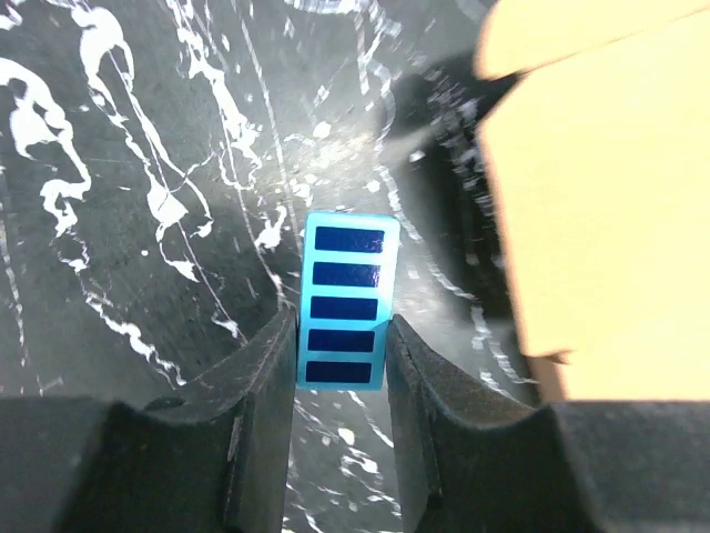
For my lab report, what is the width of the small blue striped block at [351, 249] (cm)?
2.8 cm.

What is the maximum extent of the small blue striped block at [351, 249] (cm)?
5.5 cm.

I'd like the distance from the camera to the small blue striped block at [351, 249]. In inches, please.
5.2 in.

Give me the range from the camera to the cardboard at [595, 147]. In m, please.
0.184 m.

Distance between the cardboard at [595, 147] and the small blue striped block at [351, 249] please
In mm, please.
126 mm.

